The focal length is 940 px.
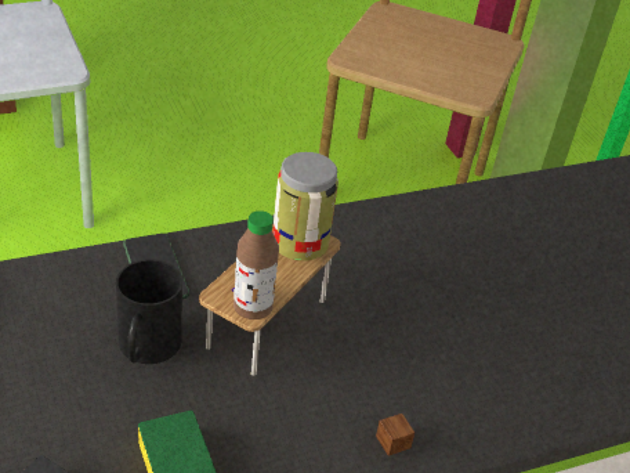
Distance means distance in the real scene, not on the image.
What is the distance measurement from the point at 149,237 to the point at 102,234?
1.078m

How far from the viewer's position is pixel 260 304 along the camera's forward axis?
1199mm

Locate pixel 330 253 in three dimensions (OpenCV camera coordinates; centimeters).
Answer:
(2.2, 2.4, 132.7)

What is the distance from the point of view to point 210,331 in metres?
1.290

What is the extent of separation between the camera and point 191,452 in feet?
3.717

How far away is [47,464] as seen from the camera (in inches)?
43.28

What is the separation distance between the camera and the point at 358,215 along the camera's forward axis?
1572 mm

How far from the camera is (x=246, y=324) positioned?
1.207 m

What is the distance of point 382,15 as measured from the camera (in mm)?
2608

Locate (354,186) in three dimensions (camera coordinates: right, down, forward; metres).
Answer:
(0.115, -0.148, 2.772)

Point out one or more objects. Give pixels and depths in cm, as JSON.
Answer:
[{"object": "mug", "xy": [152, 321], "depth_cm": 122.7}, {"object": "sponge", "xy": [177, 461], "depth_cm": 112.2}]

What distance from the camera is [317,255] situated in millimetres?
1304
